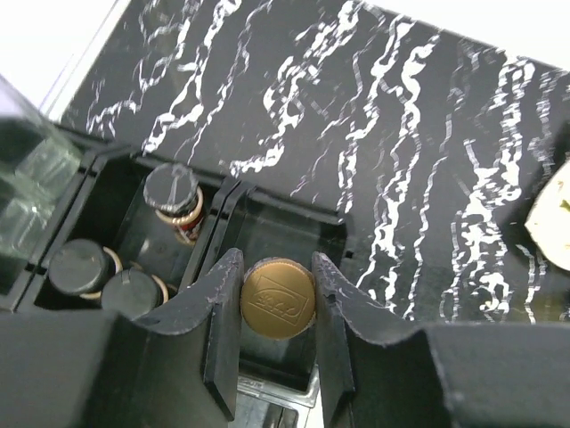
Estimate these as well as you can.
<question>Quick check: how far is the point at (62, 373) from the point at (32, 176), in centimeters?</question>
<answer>33.8cm.</answer>
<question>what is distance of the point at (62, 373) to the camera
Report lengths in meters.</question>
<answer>0.031m.</answer>
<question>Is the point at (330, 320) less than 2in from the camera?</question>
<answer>No.</answer>
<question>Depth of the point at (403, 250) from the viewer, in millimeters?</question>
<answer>385mm.</answer>
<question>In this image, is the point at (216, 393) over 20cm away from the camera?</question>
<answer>No.</answer>
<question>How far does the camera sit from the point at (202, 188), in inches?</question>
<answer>13.8in.</answer>
